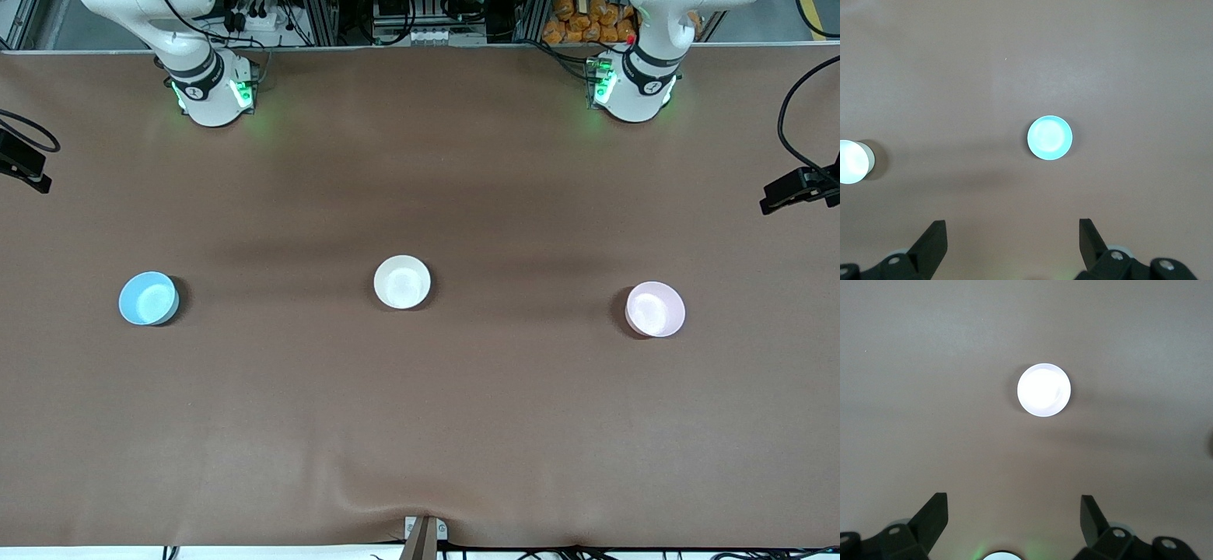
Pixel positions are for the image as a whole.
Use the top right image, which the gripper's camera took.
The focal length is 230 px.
How much jaw opening does the blue bowl at x=1050, y=137 require in centimetres? Round it.
Answer:
12 cm
For this image, determine the depth of the blue bowl at x=1050, y=137. Answer in centimetres. Round it.
Answer:
64 cm
From the white bowl at x=852, y=161, how far is the blue bowl at x=1050, y=137 in centimetres? Round it.
Answer:
55 cm
